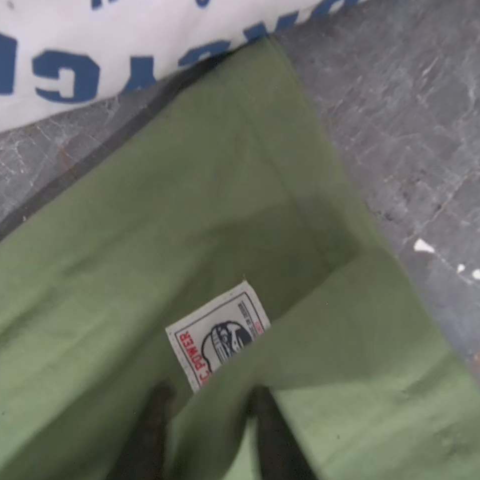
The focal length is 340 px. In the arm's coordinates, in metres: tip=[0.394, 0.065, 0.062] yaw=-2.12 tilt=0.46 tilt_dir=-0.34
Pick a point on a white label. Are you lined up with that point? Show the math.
White label: at (221, 329)
Going straight down, the gripper lands at: (222, 337)
Error right in the image ≈ -0.001 m
Error up in the image ≈ 0.003 m
Image right, in the arm's axes = (cos(yaw), sin(yaw)) = (cos(-2.12), sin(-2.12)) = (-0.522, -0.853)
Image up, in the arm's axes = (-sin(yaw), cos(yaw)) = (0.853, -0.522)
Move = error right × image right + error up × image up = -0.001 × (-0.522, -0.853) + 0.003 × (0.853, -0.522) = (0.003, -0.001) m
Goal = tip + move = (0.394, 0.065) + (0.003, -0.001) = (0.397, 0.064) m
Length of the move = √(0.003² + (-0.001)²) = 0.003 m
Lined up (within 0.02 m)? 0.003 < 0.02, so yes
